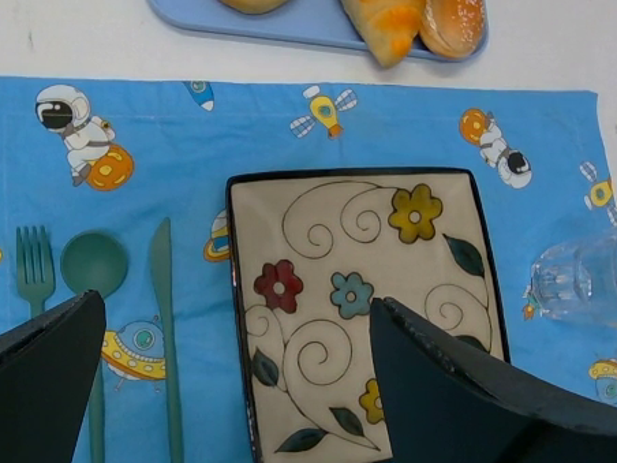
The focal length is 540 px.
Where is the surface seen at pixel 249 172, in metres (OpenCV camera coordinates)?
(-0.044, -0.043, 0.394)

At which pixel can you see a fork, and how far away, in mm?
[33, 271], 327 mm

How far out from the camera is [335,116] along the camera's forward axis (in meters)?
0.433

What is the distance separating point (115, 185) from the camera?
35.9cm

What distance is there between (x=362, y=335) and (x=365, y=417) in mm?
58

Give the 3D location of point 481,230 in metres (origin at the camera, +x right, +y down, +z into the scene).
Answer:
(0.137, -0.001, 0.442)

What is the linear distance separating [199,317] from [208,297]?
0.049 ft

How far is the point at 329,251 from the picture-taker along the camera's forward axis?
39.9 cm

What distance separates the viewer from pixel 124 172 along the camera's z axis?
363 millimetres

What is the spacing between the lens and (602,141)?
539 millimetres

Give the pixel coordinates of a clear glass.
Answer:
[613, 276]

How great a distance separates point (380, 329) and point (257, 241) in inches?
9.29

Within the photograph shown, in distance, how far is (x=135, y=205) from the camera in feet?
1.181

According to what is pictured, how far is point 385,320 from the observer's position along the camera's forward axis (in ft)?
0.461

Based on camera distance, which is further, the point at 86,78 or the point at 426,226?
the point at 426,226

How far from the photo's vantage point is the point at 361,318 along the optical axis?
1.308 feet

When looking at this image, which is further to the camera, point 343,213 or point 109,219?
point 343,213

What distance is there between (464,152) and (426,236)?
0.311 ft

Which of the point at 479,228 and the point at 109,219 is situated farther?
the point at 479,228
